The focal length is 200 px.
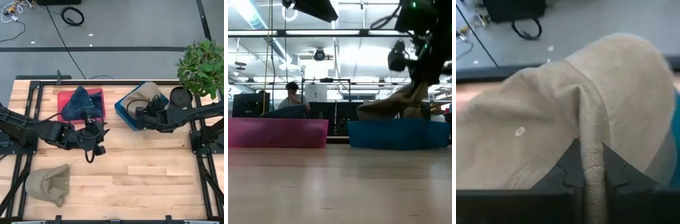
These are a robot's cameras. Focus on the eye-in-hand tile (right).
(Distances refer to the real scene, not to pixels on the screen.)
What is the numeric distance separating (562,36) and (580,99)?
1946 mm

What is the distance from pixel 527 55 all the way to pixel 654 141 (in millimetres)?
1828

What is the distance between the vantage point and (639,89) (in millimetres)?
134

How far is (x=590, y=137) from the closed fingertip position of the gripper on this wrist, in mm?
14

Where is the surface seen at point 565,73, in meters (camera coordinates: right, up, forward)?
(-0.002, 0.025, 0.129)

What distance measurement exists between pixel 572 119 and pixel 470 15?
2.988m

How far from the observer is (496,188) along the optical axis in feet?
0.444

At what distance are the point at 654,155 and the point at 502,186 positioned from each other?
4.24 inches

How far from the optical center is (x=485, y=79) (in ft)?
1.235

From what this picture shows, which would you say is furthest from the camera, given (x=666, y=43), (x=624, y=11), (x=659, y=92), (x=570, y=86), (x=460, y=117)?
(x=624, y=11)

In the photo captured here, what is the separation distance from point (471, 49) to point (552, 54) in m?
0.927

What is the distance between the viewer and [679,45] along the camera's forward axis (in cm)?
165.9

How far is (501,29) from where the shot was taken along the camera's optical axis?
2.189 m

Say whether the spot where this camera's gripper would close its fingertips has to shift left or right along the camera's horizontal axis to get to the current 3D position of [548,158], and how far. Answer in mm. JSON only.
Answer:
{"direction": "left", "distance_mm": 23}

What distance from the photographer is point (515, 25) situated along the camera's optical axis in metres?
2.127

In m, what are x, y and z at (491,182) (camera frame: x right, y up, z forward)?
(-0.053, -0.049, 0.140)

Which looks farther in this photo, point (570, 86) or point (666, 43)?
point (666, 43)

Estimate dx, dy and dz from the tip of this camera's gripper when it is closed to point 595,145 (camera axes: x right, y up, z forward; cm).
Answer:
(0.2, 0.4, -1.8)

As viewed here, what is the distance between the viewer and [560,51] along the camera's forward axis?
5.890ft

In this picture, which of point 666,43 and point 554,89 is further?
point 666,43

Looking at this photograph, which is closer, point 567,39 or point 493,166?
point 493,166

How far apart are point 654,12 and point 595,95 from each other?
2.279 meters

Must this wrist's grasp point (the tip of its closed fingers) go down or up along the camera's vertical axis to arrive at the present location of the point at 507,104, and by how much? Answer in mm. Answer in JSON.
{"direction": "up", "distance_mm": 24}

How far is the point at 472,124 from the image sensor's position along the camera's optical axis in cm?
16.6

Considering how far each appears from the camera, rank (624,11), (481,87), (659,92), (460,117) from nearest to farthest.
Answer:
1. (659,92)
2. (460,117)
3. (481,87)
4. (624,11)

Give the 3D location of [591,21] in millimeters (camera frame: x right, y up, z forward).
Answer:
(232, 903, 2007)

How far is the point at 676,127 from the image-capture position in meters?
0.237
